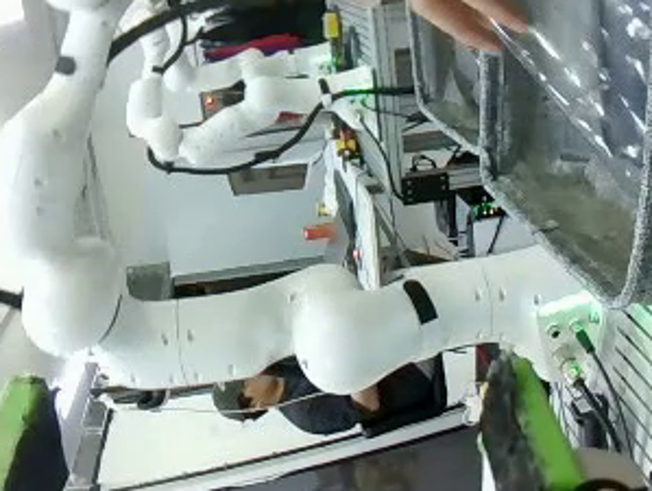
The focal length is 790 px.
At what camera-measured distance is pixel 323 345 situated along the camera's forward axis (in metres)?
0.917

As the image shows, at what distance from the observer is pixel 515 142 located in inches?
24.11

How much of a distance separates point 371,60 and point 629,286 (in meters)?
1.964

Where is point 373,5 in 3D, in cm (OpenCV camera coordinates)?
(14.1, -66.4, 212.6)

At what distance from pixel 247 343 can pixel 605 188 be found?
48.6 cm

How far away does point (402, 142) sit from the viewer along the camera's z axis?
7.765ft

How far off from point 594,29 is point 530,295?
0.444 meters

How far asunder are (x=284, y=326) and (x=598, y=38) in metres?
0.521

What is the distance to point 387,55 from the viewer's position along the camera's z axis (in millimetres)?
2199

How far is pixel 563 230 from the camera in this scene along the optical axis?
0.488 meters

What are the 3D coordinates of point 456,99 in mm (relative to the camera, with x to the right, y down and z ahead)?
(153, -167, 897)

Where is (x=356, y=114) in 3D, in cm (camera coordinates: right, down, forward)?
(9.4, -39.1, 234.5)

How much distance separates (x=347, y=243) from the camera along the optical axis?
289.0cm

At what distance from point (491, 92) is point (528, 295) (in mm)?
406

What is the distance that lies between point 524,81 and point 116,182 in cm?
423.3

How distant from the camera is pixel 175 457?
3657 mm

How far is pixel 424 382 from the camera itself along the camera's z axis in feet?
11.380

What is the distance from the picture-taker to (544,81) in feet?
1.991
